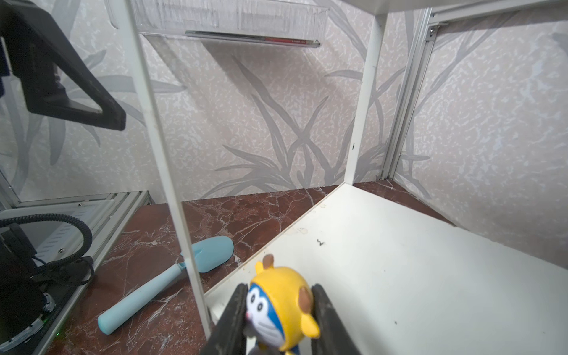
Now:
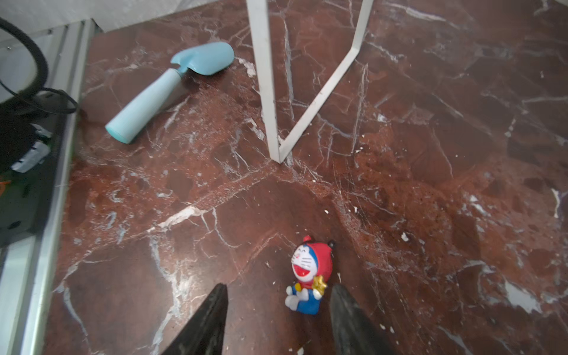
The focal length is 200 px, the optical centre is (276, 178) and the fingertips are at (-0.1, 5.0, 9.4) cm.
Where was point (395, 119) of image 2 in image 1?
out of view
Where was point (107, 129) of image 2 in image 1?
[98, 318]
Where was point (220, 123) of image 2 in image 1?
[195, 331]
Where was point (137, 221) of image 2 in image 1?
out of view
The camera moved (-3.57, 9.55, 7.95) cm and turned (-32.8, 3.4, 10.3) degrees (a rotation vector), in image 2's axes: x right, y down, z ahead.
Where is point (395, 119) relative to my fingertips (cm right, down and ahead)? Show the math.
Same point in image 1: out of view, so can't triangulate
Depth ≈ 22.2 cm
Right of the camera ≈ 13.3 cm
Down from the camera ≈ -6.2 cm
Offset = (right, down, depth) − fingertips = (13.3, -6.2, 22.2) − (-0.1, 5.0, 9.4) = (13.4, -11.2, 12.8) cm
Would the fingertips close on that exact spot? no
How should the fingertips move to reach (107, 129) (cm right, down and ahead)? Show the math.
Same point in image 1: (98, 318)
Lens distortion: small, but non-square pixels can throw off triangulation
Depth ≈ 21.8 cm
Right of the camera ≈ -18.4 cm
Down from the camera ≈ -5.1 cm
Offset = (right, down, depth) − fingertips = (-18.4, -5.1, 21.8) − (-0.1, 5.0, 9.4) = (-18.3, -10.1, 12.4) cm
Would the fingertips close on that exact spot? no
